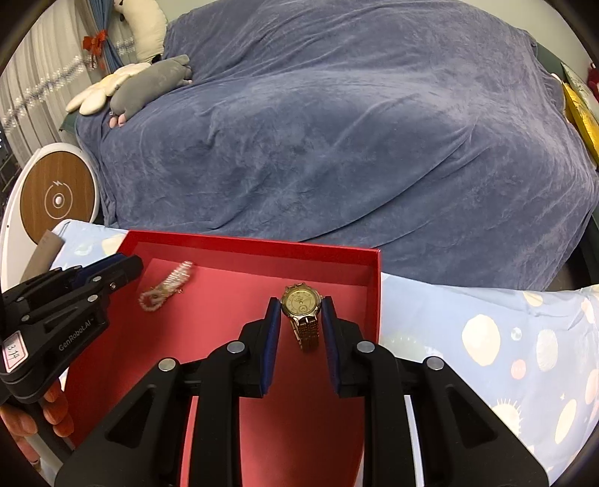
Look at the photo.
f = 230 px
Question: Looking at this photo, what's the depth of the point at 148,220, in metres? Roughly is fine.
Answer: Approx. 0.87 m.

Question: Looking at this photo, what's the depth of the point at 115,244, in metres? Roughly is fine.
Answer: Approx. 0.25 m.

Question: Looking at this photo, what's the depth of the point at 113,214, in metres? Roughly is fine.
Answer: Approx. 0.89 m.

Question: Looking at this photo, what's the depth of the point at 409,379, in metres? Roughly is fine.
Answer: Approx. 0.06 m.

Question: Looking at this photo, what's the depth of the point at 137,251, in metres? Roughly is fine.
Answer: Approx. 0.20 m.

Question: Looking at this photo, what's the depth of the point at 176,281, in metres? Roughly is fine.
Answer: Approx. 0.20 m.

